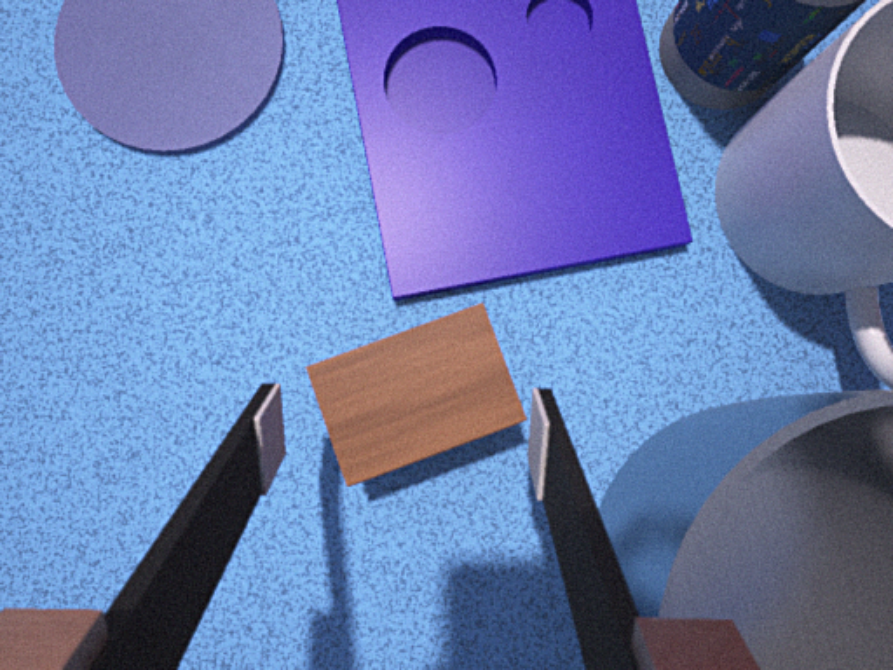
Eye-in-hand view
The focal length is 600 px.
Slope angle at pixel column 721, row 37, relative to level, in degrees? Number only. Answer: 90
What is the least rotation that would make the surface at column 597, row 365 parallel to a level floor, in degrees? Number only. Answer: 0
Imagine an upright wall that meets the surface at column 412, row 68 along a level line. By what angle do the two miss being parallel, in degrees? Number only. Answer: 90
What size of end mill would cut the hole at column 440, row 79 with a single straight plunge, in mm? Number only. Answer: 45
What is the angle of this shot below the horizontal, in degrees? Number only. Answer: 85
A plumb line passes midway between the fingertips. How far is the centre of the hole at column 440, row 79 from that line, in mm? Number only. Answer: 130
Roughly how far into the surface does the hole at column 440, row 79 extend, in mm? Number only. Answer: 7
